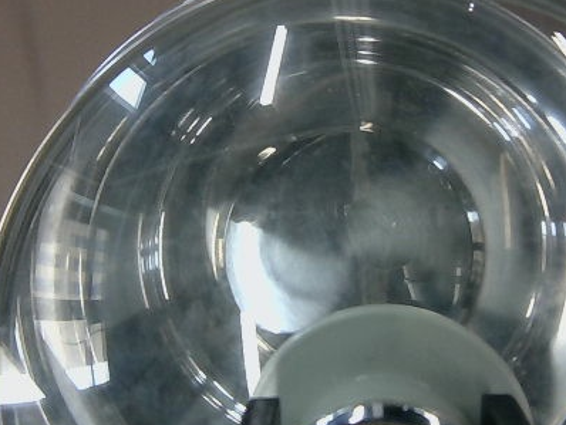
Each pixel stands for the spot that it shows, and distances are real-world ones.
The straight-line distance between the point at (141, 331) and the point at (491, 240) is 0.153 m.
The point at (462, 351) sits 0.161 m from the camera.
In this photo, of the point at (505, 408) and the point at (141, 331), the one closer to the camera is the point at (505, 408).
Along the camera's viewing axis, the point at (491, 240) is 0.282 m out.
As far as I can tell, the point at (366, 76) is 0.262 m from the camera.
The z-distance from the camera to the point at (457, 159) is 0.277 m.
